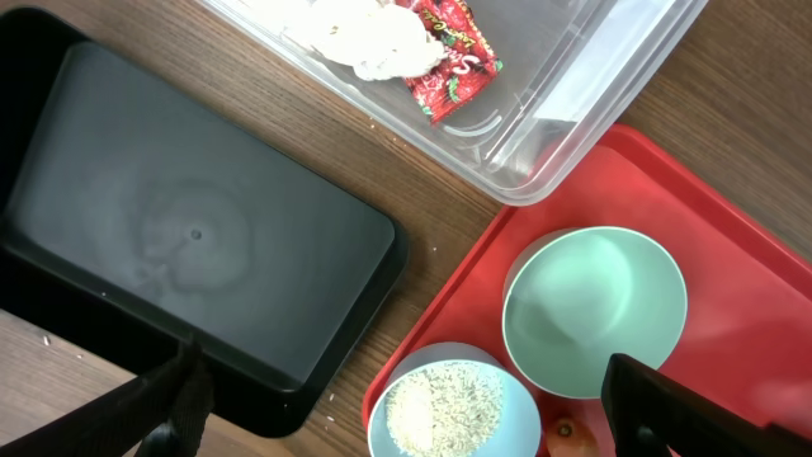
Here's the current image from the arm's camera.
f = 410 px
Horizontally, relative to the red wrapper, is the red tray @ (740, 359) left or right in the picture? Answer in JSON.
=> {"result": "right"}
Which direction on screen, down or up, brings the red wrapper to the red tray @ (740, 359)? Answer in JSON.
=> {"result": "down"}
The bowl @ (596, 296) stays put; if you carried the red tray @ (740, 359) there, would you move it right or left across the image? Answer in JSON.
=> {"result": "left"}
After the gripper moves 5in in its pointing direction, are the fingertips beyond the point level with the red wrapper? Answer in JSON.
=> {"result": false}
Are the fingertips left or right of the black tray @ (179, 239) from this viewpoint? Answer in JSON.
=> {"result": "right"}
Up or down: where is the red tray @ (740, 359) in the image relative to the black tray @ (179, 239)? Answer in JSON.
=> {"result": "down"}
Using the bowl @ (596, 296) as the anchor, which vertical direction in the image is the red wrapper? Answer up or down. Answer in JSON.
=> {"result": "up"}
